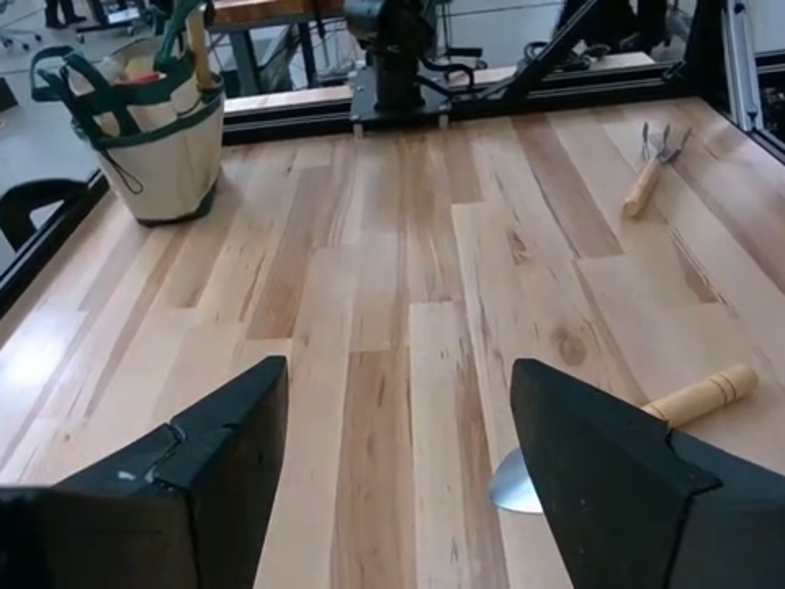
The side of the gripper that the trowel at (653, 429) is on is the right.
